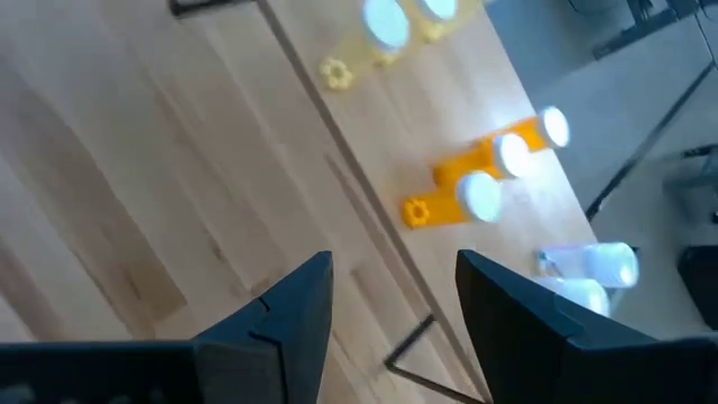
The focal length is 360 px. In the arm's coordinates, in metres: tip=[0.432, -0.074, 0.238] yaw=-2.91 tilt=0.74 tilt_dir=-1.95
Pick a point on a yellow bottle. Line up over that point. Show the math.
Yellow bottle: pixel (467, 203)
Spot straight below the gripper: (250, 277)
Error right in the picture ≈ 0.070 m
Error up in the picture ≈ 0.036 m
Picture right, in the arm's axes = (cos(yaw), sin(yaw)) = (cos(-2.91), sin(-2.91)) = (-0.973, -0.230)
Picture up, in the arm's axes = (-sin(yaw), cos(yaw)) = (0.230, -0.973)
Move = error right × picture right + error up × picture up = 0.070 × (-0.973, -0.230) + 0.036 × (0.230, -0.973) = (-0.060, -0.051) m
New position = tip + move = (0.432, -0.074) + (-0.060, -0.051) = (0.372, -0.125) m
Distance to move = √((-0.060)² + (-0.051)²) = 0.079 m
Lined up to begin with (within 0.02 m)? 0.079 ≥ 0.02, so no
